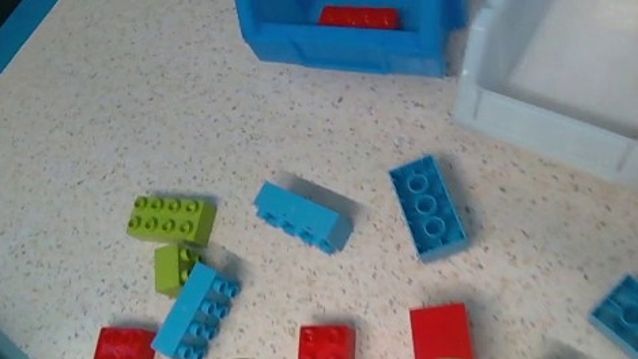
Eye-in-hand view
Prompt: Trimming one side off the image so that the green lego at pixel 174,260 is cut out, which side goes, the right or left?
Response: left

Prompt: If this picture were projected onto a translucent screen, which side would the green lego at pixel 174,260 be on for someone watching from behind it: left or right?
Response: right

